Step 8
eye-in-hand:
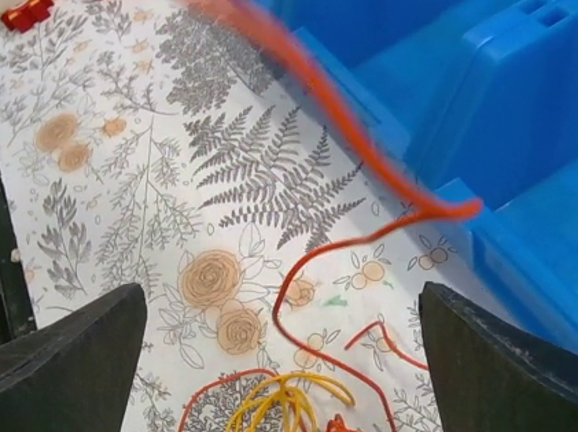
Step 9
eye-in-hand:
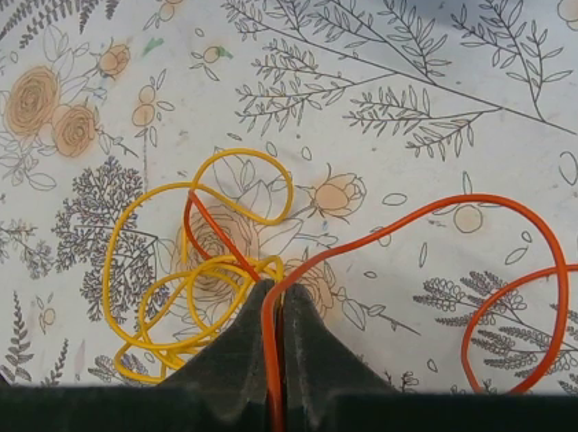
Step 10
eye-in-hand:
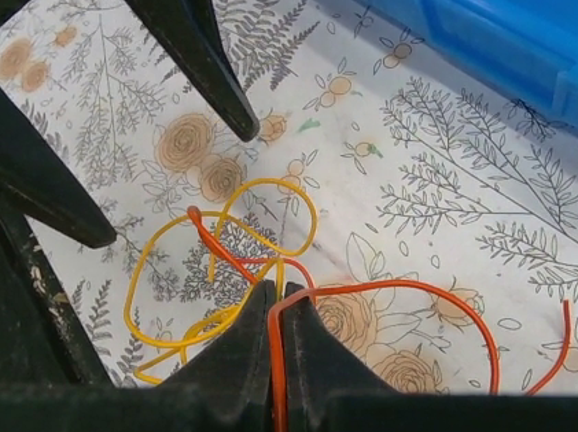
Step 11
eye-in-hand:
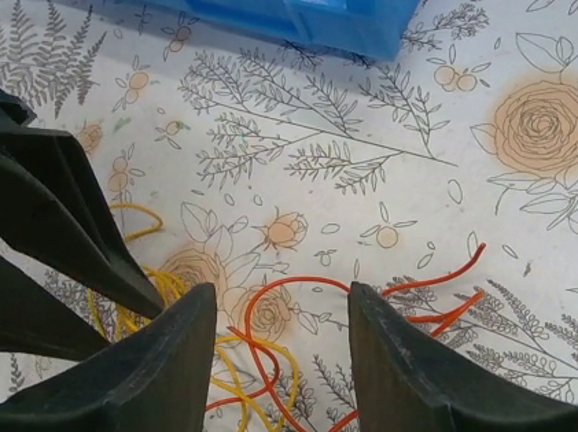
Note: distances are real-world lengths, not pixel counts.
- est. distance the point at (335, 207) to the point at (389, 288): 0.044 m
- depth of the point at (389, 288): 0.218 m
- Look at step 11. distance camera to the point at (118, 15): 0.330 m
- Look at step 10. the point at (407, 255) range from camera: 0.241 m
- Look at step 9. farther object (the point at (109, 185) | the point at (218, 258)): the point at (109, 185)
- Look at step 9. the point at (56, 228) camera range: 0.255 m
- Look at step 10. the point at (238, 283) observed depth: 0.272 m
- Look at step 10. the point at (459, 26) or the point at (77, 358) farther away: the point at (77, 358)
